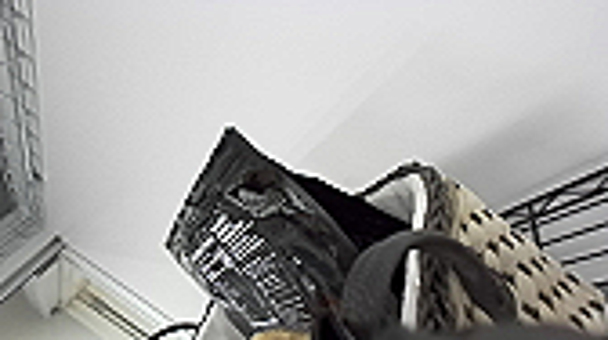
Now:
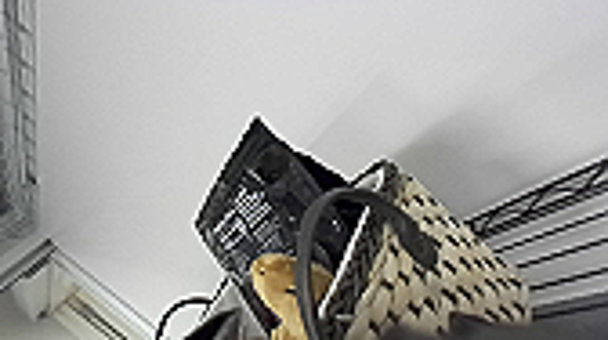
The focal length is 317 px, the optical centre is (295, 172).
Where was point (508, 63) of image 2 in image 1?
[582, 26]
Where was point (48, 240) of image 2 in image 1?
[57, 238]
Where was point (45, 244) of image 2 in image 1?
[53, 242]
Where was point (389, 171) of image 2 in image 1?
moved
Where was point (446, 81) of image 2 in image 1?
[505, 51]
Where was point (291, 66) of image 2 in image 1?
[321, 43]
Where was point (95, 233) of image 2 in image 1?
[106, 229]
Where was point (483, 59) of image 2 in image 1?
[551, 24]
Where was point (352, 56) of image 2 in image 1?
[394, 27]
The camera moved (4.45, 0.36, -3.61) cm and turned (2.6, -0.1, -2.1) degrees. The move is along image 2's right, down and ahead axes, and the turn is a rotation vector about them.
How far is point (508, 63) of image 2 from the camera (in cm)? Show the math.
Same point in image 1: (582, 26)
Lens distortion: small
Without the rotation = (582, 26) rotated by (-2.6, 0.1, 2.1) degrees = (582, 53)
Parallax in x = 582 - 508 = 74 px
Pixels from centre = 582 - 295 = 287 px
Depth = (focal length · move right - pixels from centre · move ahead) / parallax = (317 · 4.45 - 287 · (-3.61)) / 74 = (1410.65 - (-1036.07)) / 74 = 2446.72 / 74 = 33.1 cm
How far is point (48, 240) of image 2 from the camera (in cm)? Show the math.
Same point in image 1: (57, 238)
Lens distortion: small
Without the rotation = (57, 238) rotated by (-2.6, 0.1, 2.1) degrees = (53, 244)
Parallax in x = 53 - 48 = 5 px, too small to triangulate
Depth by eye ≈ 126.1 cm
